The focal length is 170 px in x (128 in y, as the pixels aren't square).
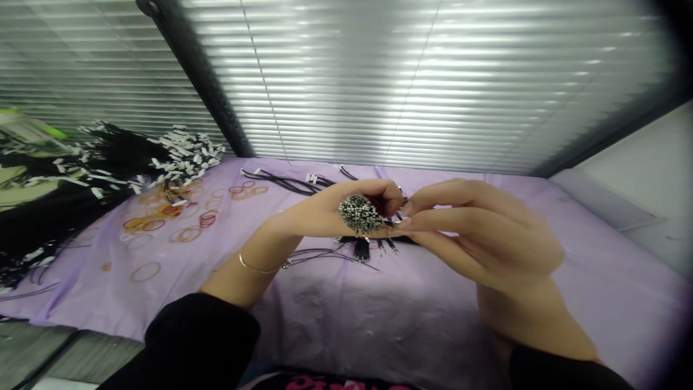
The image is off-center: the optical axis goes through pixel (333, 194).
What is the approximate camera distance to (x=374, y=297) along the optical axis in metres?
0.282

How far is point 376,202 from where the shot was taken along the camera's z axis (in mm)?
148

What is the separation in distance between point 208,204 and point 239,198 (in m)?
0.079

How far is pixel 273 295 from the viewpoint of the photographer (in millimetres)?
282

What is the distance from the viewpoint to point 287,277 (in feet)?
1.004

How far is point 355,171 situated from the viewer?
1.872 feet

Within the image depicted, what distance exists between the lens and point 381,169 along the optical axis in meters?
0.561

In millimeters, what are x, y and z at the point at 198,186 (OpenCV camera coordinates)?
(-405, -32, 513)

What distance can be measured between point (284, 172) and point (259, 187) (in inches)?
3.85

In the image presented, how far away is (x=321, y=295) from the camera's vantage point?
0.928 ft

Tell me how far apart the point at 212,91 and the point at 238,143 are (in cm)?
19.5

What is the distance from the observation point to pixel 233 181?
0.525m

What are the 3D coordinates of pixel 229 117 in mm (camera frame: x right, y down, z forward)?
(-330, -325, 543)

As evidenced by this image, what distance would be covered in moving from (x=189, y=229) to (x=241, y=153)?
0.400m

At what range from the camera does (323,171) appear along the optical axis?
0.562 m

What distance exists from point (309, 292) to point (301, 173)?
0.407 m

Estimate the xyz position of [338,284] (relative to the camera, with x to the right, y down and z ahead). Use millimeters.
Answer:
(9, 207, 296)
